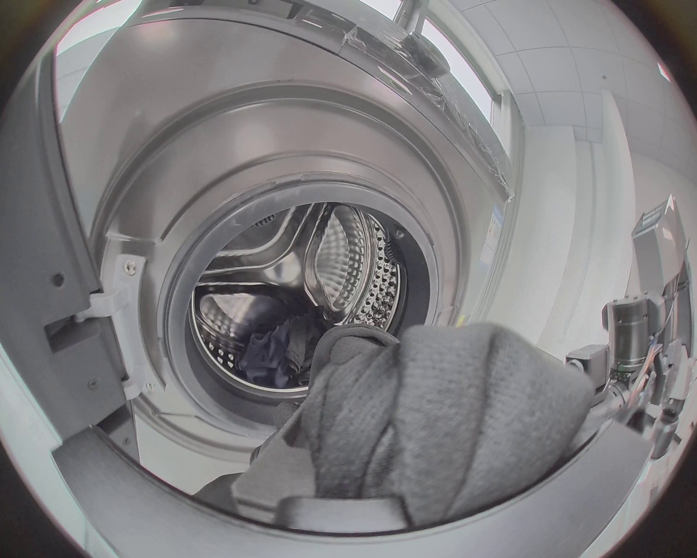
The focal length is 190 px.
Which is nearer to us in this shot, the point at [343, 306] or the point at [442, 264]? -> point at [442, 264]
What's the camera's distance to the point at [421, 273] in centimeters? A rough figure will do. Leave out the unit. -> 23
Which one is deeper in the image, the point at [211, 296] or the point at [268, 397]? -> point at [211, 296]
